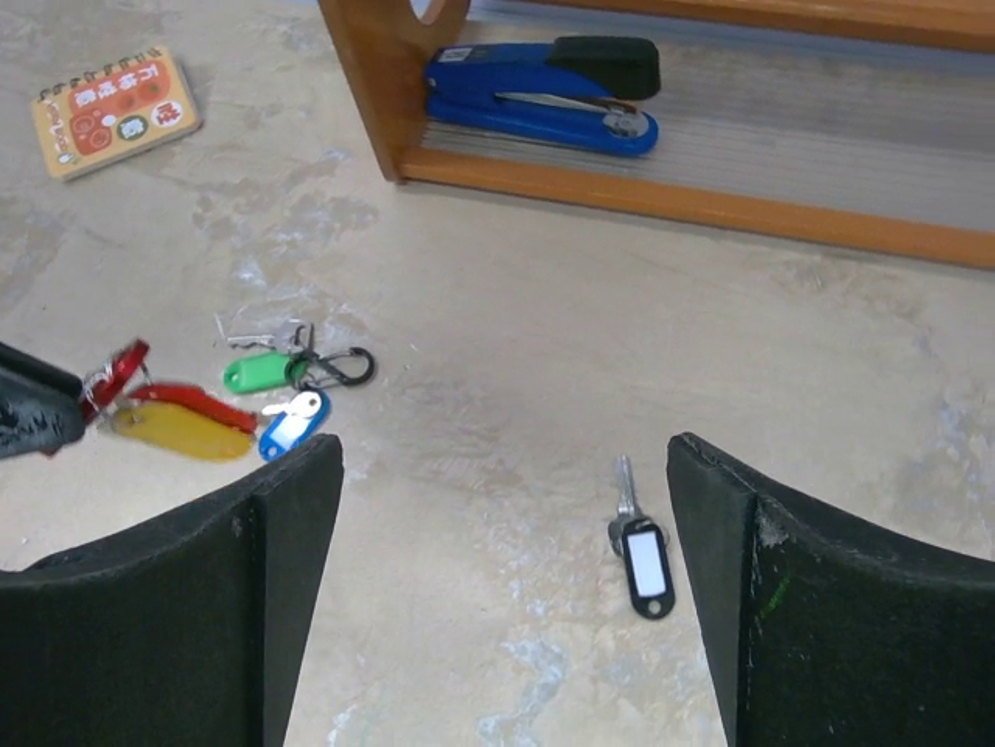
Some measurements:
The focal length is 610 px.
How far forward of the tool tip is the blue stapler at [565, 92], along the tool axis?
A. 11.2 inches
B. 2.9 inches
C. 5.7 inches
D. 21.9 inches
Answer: A
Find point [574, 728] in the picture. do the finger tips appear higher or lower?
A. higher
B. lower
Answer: A
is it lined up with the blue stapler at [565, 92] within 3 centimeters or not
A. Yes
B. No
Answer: B
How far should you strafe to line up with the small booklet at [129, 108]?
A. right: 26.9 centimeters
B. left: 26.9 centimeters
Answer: B
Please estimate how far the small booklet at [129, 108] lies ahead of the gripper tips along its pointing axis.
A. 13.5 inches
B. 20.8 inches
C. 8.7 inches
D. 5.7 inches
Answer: A
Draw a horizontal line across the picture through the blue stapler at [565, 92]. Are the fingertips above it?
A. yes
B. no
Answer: B
